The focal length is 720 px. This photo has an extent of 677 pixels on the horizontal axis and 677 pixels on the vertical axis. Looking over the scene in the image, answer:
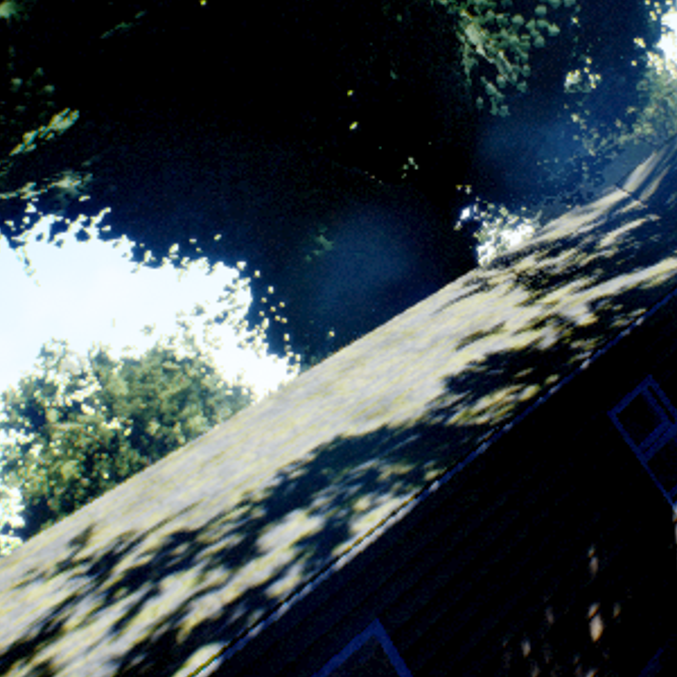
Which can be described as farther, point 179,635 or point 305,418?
point 305,418

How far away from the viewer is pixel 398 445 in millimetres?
8812

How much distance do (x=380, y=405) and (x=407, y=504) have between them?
3.04m

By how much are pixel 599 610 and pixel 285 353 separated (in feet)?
73.5

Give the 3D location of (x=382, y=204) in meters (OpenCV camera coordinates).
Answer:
(1.53, -4.56, 24.12)

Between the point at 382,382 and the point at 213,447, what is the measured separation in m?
3.04

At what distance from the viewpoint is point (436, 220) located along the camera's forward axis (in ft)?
83.6

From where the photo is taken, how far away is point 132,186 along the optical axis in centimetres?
2211

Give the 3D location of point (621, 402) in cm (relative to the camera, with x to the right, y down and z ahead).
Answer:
(398, 90, 988)

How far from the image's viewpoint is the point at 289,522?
8376 millimetres

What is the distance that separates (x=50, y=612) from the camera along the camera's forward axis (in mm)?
9447

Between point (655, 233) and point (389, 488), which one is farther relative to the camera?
point (655, 233)

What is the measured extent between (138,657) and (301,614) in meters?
1.63

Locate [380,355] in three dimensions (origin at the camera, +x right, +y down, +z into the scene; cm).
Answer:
(80, 25, 1296)

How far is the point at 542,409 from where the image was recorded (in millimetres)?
9580

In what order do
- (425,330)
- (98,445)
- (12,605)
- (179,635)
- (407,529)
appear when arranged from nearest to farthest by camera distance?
(179,635), (407,529), (12,605), (425,330), (98,445)

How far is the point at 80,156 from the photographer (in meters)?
21.6

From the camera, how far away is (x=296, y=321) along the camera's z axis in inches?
1180

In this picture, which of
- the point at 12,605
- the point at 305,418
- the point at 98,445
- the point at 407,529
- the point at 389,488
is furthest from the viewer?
the point at 98,445

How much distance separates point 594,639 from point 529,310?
4.58 meters

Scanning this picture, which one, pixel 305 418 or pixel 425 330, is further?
pixel 425 330

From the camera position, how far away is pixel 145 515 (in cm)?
1103

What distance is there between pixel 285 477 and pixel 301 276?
19.5 meters
